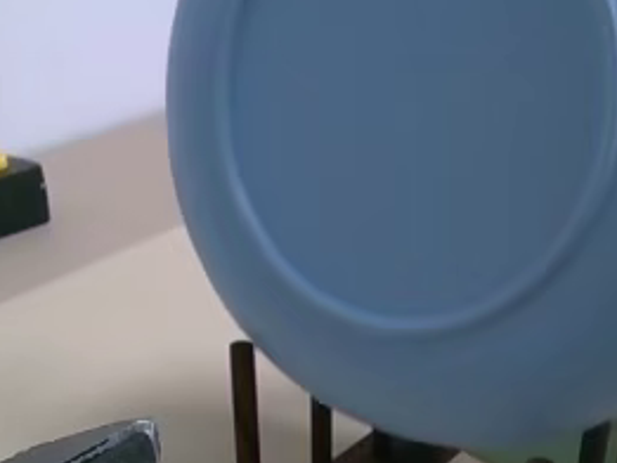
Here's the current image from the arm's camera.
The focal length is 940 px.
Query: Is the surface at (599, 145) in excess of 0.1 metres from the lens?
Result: Yes.
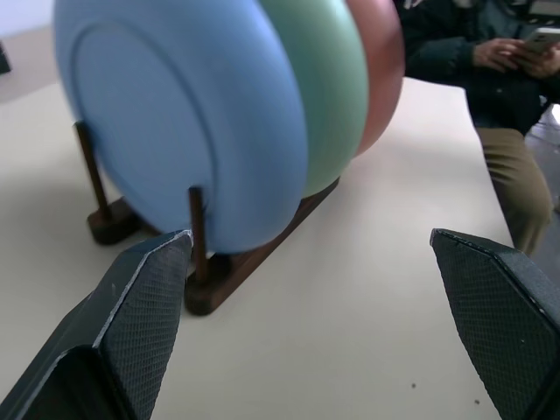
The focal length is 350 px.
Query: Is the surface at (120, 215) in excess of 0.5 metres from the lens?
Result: No.
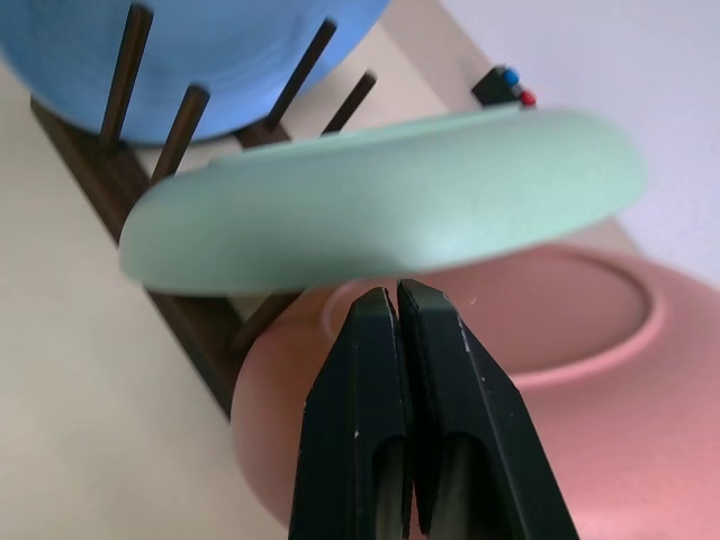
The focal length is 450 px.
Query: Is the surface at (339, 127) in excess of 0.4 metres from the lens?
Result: No.
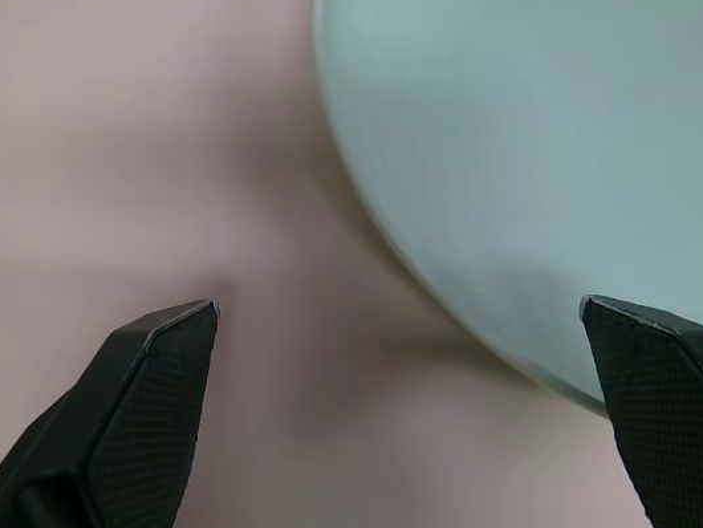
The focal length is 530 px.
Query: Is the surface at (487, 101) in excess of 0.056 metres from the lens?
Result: Yes.
